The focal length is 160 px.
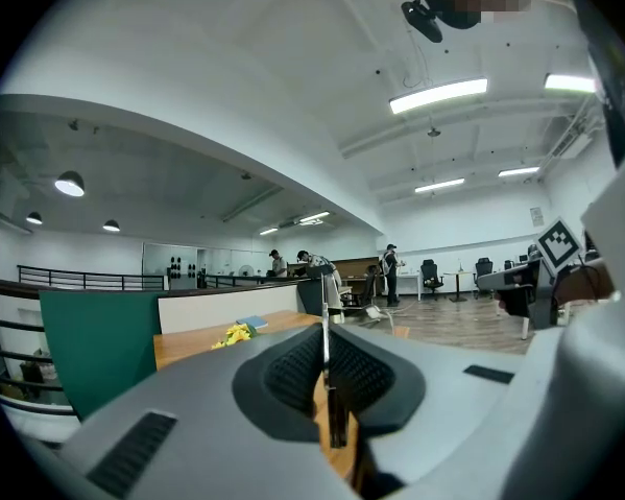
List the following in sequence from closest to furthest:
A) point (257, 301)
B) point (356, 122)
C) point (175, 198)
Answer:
point (257, 301) < point (356, 122) < point (175, 198)

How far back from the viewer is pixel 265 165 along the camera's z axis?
4.670 ft

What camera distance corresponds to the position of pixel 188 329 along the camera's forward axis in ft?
2.452

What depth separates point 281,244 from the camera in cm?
589.8

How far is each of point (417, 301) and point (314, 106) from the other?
5057mm

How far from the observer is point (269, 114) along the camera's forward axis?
1494mm

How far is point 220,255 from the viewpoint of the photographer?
4.992 metres

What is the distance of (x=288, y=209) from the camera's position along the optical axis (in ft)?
18.448

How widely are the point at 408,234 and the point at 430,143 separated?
107.28 inches

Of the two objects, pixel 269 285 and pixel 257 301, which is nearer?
pixel 257 301

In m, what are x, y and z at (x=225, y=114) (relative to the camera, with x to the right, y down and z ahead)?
(-0.817, -1.241, 1.073)

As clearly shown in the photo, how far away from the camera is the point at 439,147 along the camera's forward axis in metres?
2.428

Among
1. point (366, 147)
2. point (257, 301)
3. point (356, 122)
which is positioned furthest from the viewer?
point (366, 147)

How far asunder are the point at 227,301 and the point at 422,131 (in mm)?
3621

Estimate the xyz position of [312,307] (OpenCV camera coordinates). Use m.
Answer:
(-0.003, 0.556, 1.477)

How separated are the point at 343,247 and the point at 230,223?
4.202 metres

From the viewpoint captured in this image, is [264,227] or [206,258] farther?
[264,227]

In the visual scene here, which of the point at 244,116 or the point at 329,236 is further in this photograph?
the point at 329,236

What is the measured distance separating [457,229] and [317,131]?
457.9cm

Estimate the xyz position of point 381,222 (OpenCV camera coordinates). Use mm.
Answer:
(2155, -847, 4622)

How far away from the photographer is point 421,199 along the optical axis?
13.622 feet

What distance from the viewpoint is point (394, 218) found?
4.647 m

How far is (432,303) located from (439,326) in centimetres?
158.2
